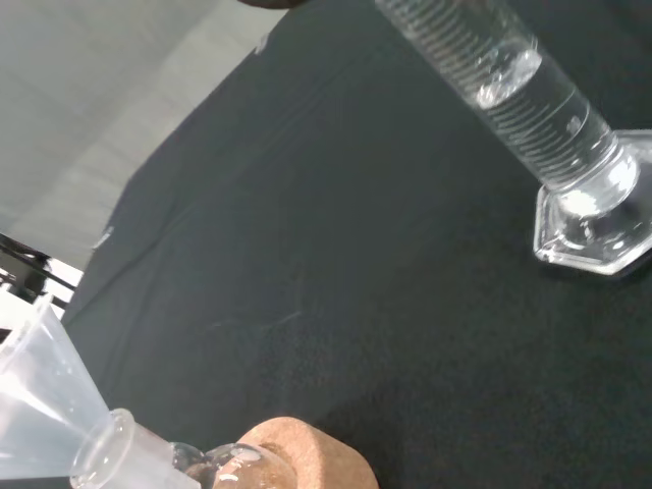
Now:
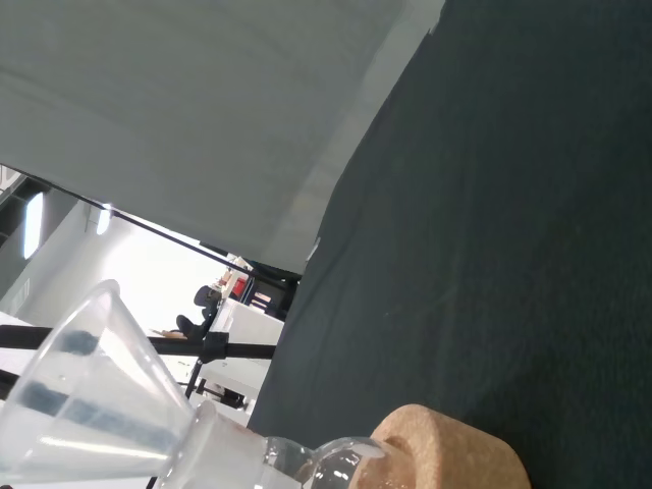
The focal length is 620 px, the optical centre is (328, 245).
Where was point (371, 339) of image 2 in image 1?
[196, 346]
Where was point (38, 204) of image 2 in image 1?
out of view
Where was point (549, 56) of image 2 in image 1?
[390, 128]
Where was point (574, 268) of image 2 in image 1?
[414, 315]
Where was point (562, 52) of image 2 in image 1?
[402, 129]
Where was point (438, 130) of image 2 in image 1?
[271, 157]
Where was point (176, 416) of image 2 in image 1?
[103, 424]
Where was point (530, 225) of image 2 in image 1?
[373, 272]
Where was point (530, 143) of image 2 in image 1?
[372, 200]
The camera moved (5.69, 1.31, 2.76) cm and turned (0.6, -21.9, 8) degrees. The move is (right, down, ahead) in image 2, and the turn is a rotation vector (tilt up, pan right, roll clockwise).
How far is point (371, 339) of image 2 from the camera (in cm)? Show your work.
Match in image 1: (196, 346)
Lens distortion: small
Corrected for the turn = (196, 346) rotated by (-0.6, 21.9, -8) degrees = (451, 353)
Shift in x = 451 - 371 = 80 px
Pixels from centre = 451 - 328 = 123 px
Depth = (focal length × move right - pixels from centre × move ahead) / shift = (620 × 5.69 - 123 × 2.76) / 80 = (3527.8 - 339.48) / 80 = 3188.32 / 80 = 39.9 cm
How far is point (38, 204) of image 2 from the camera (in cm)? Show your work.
Match in image 1: out of view, so can't triangulate
Depth ≈ 472.2 cm
